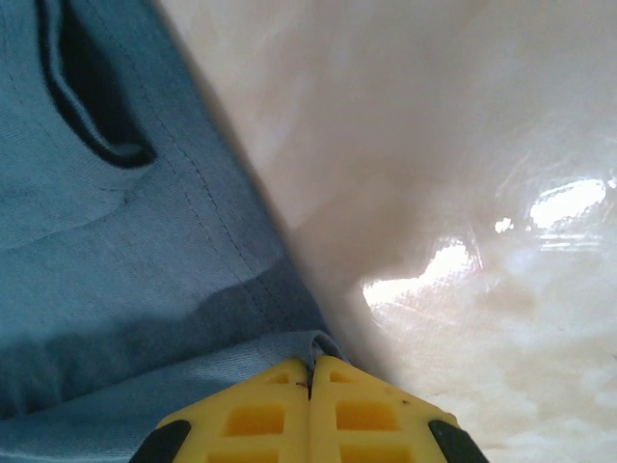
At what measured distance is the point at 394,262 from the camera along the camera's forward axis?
0.10 m

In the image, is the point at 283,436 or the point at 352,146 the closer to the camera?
the point at 283,436

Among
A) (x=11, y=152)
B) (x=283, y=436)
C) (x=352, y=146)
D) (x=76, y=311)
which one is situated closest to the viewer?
(x=283, y=436)

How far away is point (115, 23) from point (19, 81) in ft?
0.10

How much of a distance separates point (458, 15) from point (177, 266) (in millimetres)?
97

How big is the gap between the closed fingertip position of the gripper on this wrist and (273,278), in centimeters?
3.1

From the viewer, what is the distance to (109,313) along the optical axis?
0.438ft

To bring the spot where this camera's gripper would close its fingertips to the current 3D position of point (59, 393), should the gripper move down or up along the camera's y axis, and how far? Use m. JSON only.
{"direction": "down", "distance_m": 0.030}

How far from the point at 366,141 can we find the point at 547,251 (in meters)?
0.05

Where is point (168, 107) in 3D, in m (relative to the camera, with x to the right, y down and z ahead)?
(-0.035, -0.032, 0.095)

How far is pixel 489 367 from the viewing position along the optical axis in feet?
0.36

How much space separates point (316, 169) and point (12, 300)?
131mm

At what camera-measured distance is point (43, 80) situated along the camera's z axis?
92mm

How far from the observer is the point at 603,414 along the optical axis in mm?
108

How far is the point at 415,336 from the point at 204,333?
67 millimetres

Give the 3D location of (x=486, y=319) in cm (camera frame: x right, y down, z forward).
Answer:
(4.8, 2.3, 10.2)

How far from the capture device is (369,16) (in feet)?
0.24

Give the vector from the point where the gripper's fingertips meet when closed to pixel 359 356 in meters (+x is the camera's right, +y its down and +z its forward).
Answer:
(0.015, 0.003, 0.026)

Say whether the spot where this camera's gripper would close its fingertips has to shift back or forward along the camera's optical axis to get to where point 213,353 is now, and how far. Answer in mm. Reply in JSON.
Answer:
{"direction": "forward", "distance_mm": 32}

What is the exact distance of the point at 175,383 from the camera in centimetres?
13.1

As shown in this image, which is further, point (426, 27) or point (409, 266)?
point (409, 266)

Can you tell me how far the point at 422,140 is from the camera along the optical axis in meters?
0.08

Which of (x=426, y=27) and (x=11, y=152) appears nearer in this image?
(x=426, y=27)

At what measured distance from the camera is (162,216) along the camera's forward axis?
11.0 centimetres

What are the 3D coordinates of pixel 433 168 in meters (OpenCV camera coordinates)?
(0.028, -0.015, 0.086)

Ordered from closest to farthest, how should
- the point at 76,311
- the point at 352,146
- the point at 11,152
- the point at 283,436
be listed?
the point at 283,436 → the point at 352,146 → the point at 11,152 → the point at 76,311

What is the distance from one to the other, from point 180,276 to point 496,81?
0.323ft
